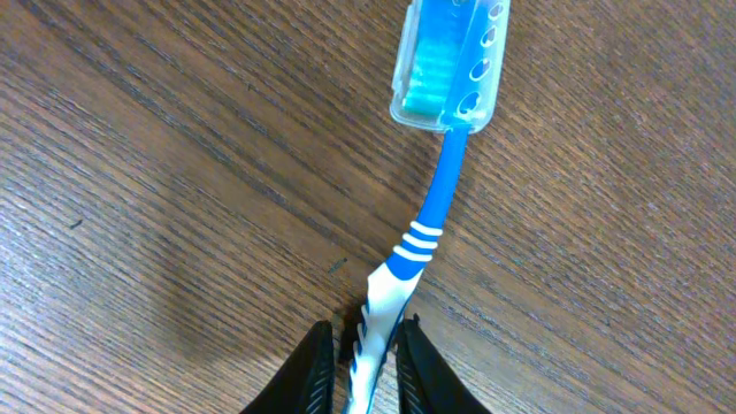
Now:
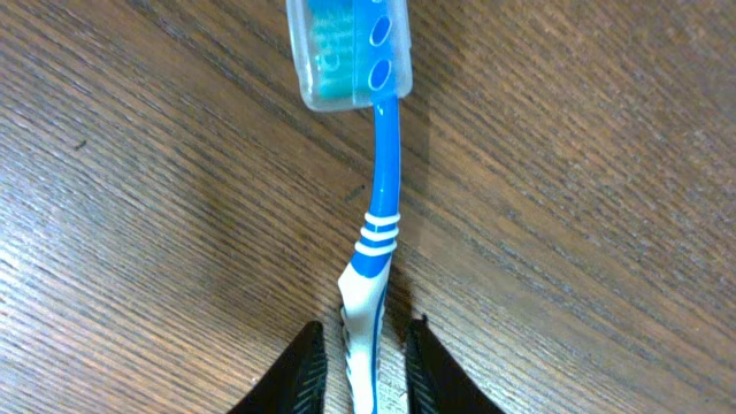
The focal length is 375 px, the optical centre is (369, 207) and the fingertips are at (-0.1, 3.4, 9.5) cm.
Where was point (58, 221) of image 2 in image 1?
[47, 297]
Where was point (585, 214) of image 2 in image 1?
[555, 281]
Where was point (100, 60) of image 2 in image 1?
[102, 146]
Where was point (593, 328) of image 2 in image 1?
[571, 391]
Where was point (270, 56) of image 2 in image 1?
[259, 142]
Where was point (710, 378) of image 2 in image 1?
out of view
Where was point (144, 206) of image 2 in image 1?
[134, 281]
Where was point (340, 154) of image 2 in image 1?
[324, 230]
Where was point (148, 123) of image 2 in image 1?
[143, 203]
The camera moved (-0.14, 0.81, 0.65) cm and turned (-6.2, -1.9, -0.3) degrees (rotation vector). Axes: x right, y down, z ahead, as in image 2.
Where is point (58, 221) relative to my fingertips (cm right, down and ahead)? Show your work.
Same point in image 1: (47, 297)
Lens distortion: small
With the camera's turn undone = (47, 297) rotated by (6.2, 1.9, 0.3) degrees = (73, 252)
Disparity in y = 252 - 221 = 31 px
Pixels from centre = 252 - 207 = 45 px
Depth = (focal length * move down - pixels from centre * move ahead) / disparity = (375 * 0.81 - 45 * 0.65) / 31 = (303.75 - 29.25) / 31 = 274.5 / 31 = 8.9 cm
Right of the camera = (x - centre x) * depth / focal length = (58 - 369) * 8.9 / 375 = -7.4 cm
Down from the camera = (y - centre y) * depth / focal length = (221 - 207) * 8.9 / 375 = 0.3 cm
Offset = (right, down, depth) - fingertips = (-7.4, 0.3, 8.9) - (-0.1, 3.4, 9.5) = (-7.3, -3.1, -0.6) cm
Between the fingers? no
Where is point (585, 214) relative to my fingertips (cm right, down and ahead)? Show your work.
Same point in image 1: (555, 281)
Lens distortion: small
With the camera's turn undone = (555, 281) rotated by (6.2, 1.9, 0.3) degrees = (567, 241)
Disparity in y = 241 - 214 = 27 px
Pixels from centre = 241 - 207 = 34 px
Depth = (focal length * move down - pixels from centre * move ahead) / disparity = (375 * 0.81 - 34 * 0.65) / 27 = (303.75 - 22.1) / 27 = 281.65 / 27 = 10.4 cm
Right of the camera = (x - centre x) * depth / focal length = (585 - 369) * 10.4 / 375 = 6.0 cm
Down from the camera = (y - centre y) * depth / focal length = (214 - 207) * 10.4 / 375 = 0.2 cm
Offset = (right, down, depth) - fingertips = (6.0, 0.2, 10.4) - (-0.1, 3.4, 9.5) = (6.1, -3.2, 0.9) cm
Between the fingers? no
